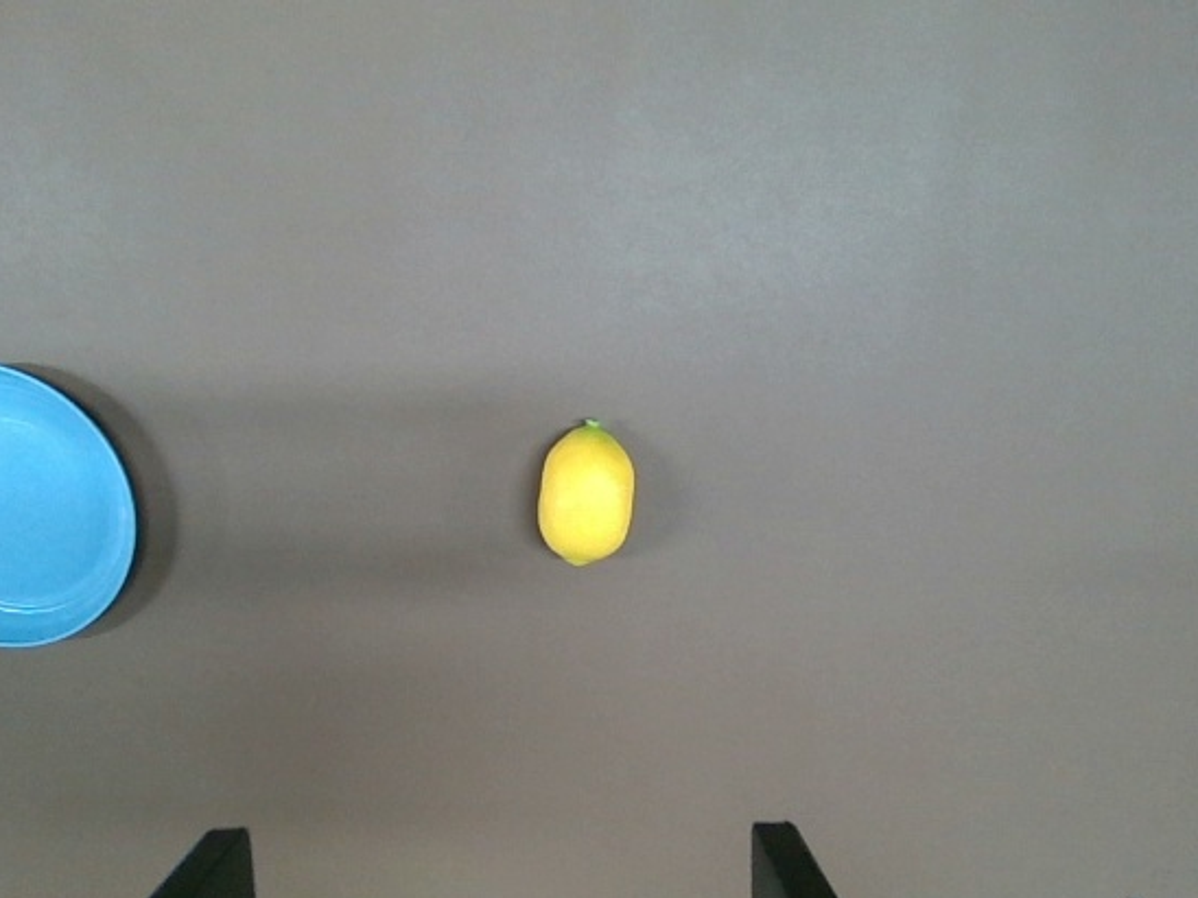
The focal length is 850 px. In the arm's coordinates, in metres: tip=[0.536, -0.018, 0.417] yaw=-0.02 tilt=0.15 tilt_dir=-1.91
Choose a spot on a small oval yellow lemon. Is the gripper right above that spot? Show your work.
Small oval yellow lemon: at (586, 479)
Where the gripper would land: (564, 473)
Offset right in the picture ≈ 0.013 m
Offset up in the picture ≈ -0.004 m
Picture right, in the arm's axes = (cos(yaw), sin(yaw)) = (cos(-0.02), sin(-0.02)) = (1.000, -0.020)
Picture up, in the arm's axes = (-sin(yaw), cos(yaw)) = (0.020, 1.000)
Move = offset right × picture right + offset up × picture up = 0.013 × (1.000, -0.020) + (-0.004) × (0.020, 1.000) = (0.013, -0.004) m
Goal = tip + move = (0.536, -0.018) + (0.013, -0.004) = (0.549, -0.022) m
Distance to move = √(0.013² + (-0.004)²) = 0.014 m
Lined up (within 0.02 m)? 0.014 < 0.02, so yes
